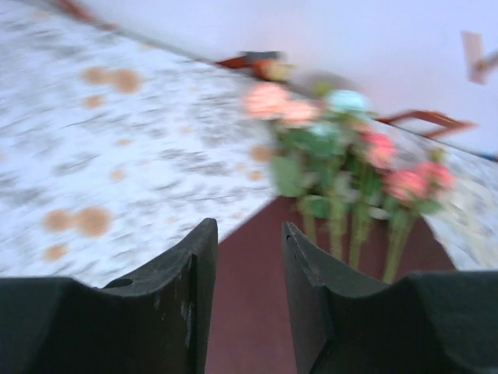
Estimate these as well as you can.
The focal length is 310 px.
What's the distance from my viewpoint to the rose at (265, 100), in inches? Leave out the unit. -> 17.9
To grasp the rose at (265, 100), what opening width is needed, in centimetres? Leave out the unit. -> 6.7
